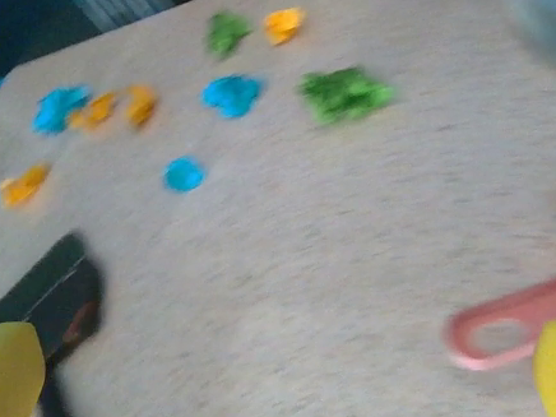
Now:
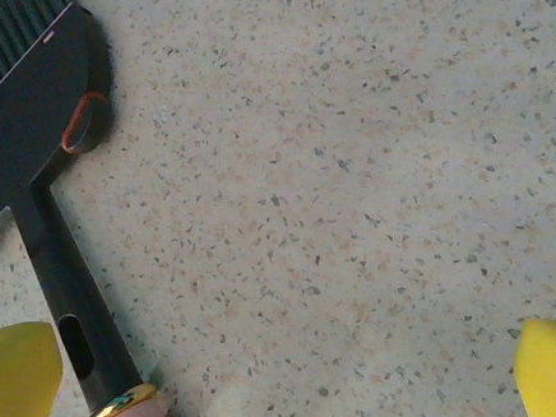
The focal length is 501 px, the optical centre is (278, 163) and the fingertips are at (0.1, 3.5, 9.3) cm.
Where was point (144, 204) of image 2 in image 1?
[111, 371]
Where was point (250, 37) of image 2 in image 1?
[178, 266]
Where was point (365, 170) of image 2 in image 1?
[230, 328]
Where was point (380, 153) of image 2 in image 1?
[238, 318]
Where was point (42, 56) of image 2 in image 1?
[65, 284]
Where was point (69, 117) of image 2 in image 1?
[74, 316]
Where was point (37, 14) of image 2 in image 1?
[66, 261]
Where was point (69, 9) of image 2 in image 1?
[85, 256]
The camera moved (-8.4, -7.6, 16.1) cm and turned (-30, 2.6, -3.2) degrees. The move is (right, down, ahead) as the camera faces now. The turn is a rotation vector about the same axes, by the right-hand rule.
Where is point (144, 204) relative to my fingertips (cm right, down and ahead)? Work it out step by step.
Same point in image 1: (111, 371)
Lens distortion: small
With the camera's turn undone = (111, 371) rotated by (30, -2.6, 3.2) degrees = (93, 89)
Parallax in y = 89 − 204 = -115 px
Pixels from centre = 89 − 163 = -74 px
Depth = (focal length × move down − pixels from centre × move ahead) / parallax = (501 × (-7.6) − (-74) × 16.1) / (-115) = (-3807.6 − (-1191.4)) / (-115) = -2616.2 / (-115) = 22.7 cm
Right of the camera = (x − centre x) × depth / focal length = (144 − 278) × 22.7 / 501 = -6.1 cm
Down from the camera = (y − centre y) × depth / focal length = (204 − 163) × 22.7 / 501 = 1.9 cm
Offset = (right, down, depth) − fingertips = (-6.1, 1.9, 22.7) − (0.1, 3.5, 9.3) = (-6.2, -1.6, 13.4) cm
Would the fingertips close on that exact spot? no
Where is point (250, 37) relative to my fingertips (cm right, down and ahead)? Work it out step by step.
Same point in image 1: (178, 266)
Lens distortion: small
With the camera's turn undone = (178, 266) rotated by (30, -2.6, 3.2) degrees = (151, -11)
Parallax in x = 151 − 250 = -99 px
Pixels from centre = 151 − 278 = -127 px
Depth = (focal length × move right − pixels from centre × move ahead) / parallax = (501 × (-8.4) − (-127) × 16.1) / (-99) = (-4208.4 − (-2044.7)) / (-99) = -2163.7 / (-99) = 21.9 cm
Right of the camera = (x − centre x) × depth / focal length = (250 − 278) × 21.9 / 501 = -1.2 cm
Down from the camera = (y − centre y) × depth / focal length = (37 − 163) × 21.9 / 501 = -5.5 cm
Offset = (right, down, depth) − fingertips = (-1.2, -5.5, 21.9) − (0.1, 3.5, 9.3) = (-1.3, -9.0, 12.6) cm
Would the fingertips close on that exact spot? no
